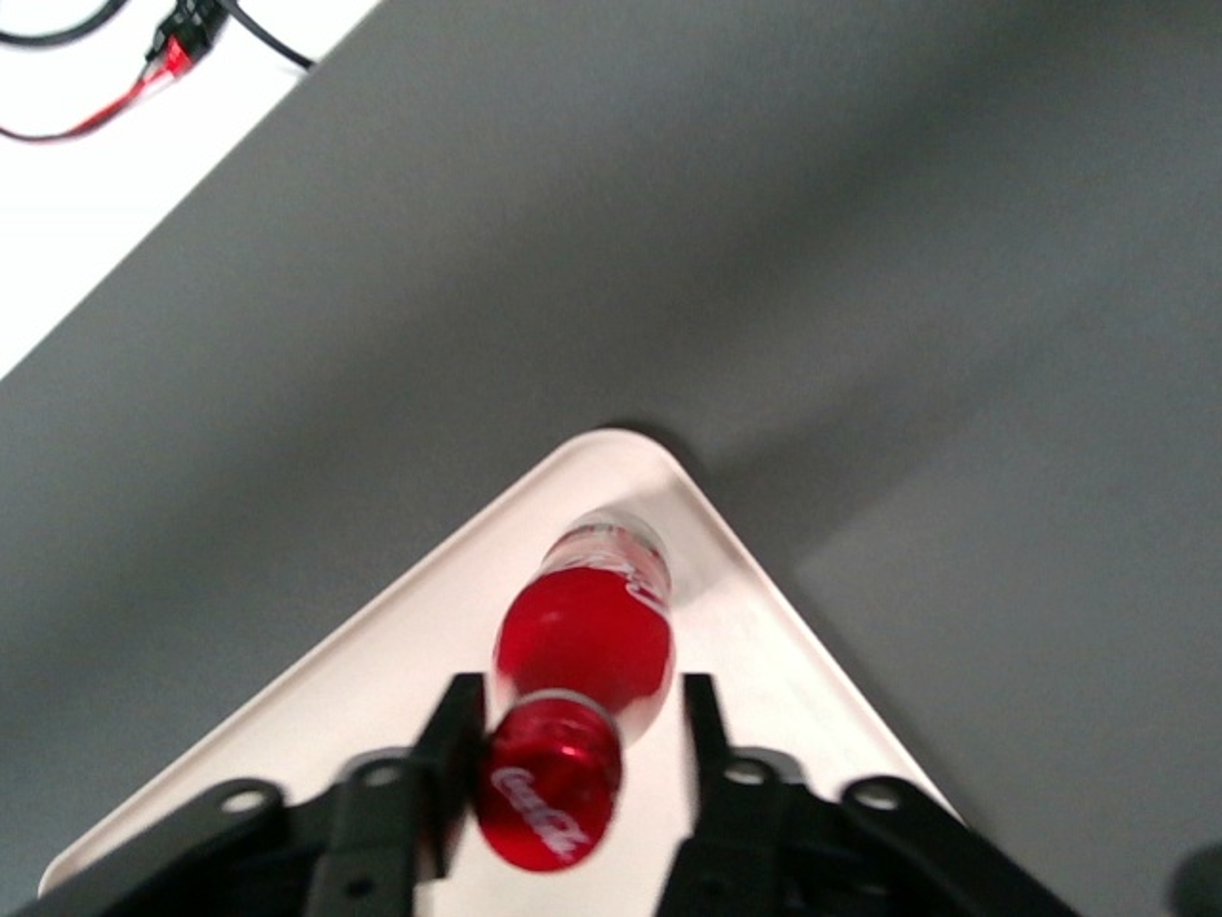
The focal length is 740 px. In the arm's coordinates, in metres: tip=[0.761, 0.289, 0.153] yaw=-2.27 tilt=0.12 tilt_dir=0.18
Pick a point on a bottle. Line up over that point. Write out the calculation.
Bottle: at (583, 650)
Going straight down, the gripper lands at: (573, 712)
Error right in the picture ≈ 0.002 m
Error up in the picture ≈ 0.011 m
Picture right, in the arm's axes = (cos(yaw), sin(yaw)) = (cos(-2.27), sin(-2.27)) = (-0.644, -0.765)
Picture up, in the arm's axes = (-sin(yaw), cos(yaw)) = (0.765, -0.644)
Move = error right × picture right + error up × picture up = 0.002 × (-0.644, -0.765) + 0.011 × (0.765, -0.644) = (0.007, -0.009) m
New position = tip + move = (0.761, 0.289) + (0.007, -0.009) = (0.768, 0.280) m
Length of the move = √(0.007² + (-0.009)²) = 0.011 m
Already lined up (within 0.02 m)? 0.011 < 0.02, so yes
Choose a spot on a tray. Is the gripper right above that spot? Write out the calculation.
Tray: at (344, 709)
Going straight down, the gripper lands at: (573, 712)
Error right in the picture ≈ -0.127 m
Error up in the picture ≈ -0.061 m
Picture right, in the arm's axes = (cos(yaw), sin(yaw)) = (cos(-2.27), sin(-2.27)) = (-0.644, -0.765)
Picture up, in the arm's axes = (-sin(yaw), cos(yaw)) = (0.765, -0.644)
Move = error right × picture right + error up × picture up = -0.127 × (-0.644, -0.765) + (-0.061) × (0.765, -0.644) = (0.035, 0.136) m
New position = tip + move = (0.761, 0.289) + (0.035, 0.136) = (0.796, 0.425) m
Length of the move = √(0.035² + 0.136²) = 0.140 m
Lined up (within 0.02 m)? 0.140 ≥ 0.02, so no
